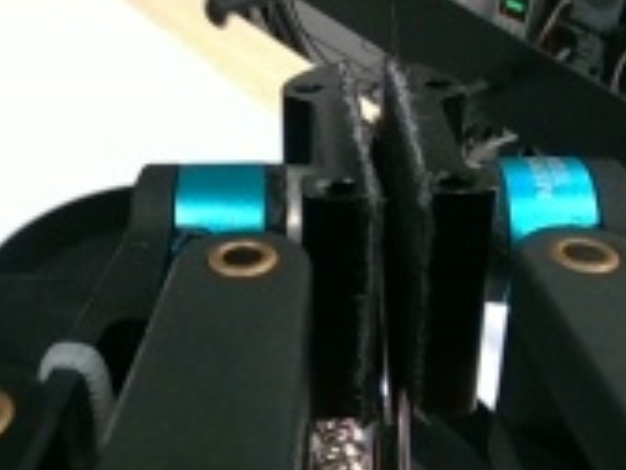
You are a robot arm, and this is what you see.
(1) Is it pixel [80, 277] or the black rack bar seen at [553, 83] that's closer to the camera? Answer in a sentence.
Solution: It looks like the black rack bar seen at [553, 83] is nearer.
(2) Is it pixel [76, 192] or pixel [61, 24] that's closer to the camera? Answer in a sentence.
Solution: It looks like pixel [76, 192] is nearer.
(3) Is it pixel [83, 151] or pixel [501, 117] that's closer to the camera? Answer in a sentence.
Solution: It looks like pixel [501, 117] is nearer.
(4) Is it pixel [42, 184] or pixel [568, 121] that's closer to the camera? Answer in a sentence.
Solution: It looks like pixel [568, 121] is nearer.
